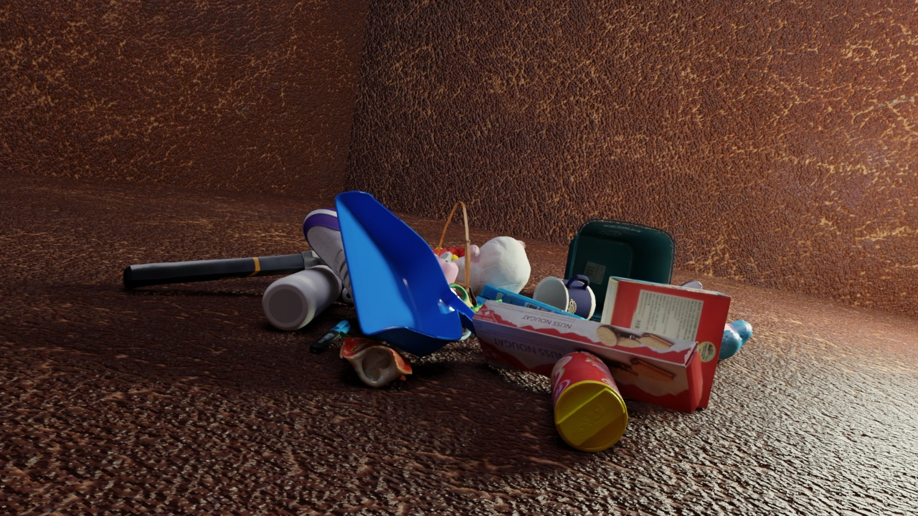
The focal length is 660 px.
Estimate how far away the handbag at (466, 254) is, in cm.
104.2
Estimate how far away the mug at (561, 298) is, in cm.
116.9
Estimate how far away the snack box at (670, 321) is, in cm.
80.4
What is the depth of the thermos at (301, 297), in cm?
94.6
